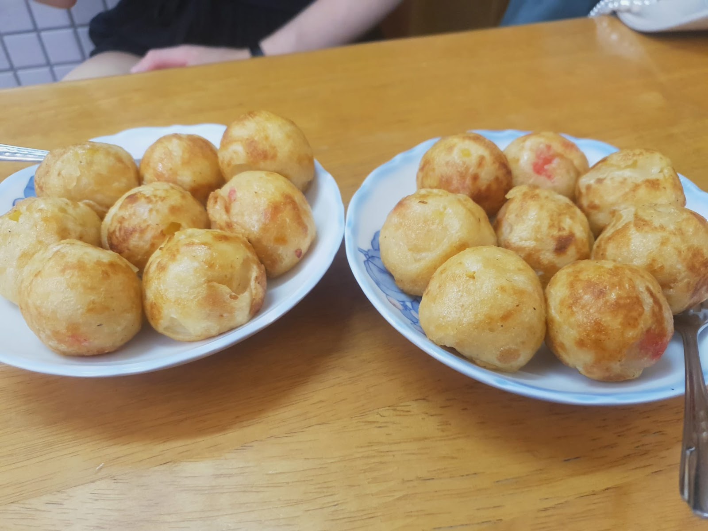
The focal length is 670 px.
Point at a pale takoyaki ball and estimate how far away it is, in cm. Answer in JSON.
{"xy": [486, 307], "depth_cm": 22.3}
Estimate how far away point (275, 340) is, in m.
0.26
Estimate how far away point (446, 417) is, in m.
0.24
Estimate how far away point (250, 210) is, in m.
0.26
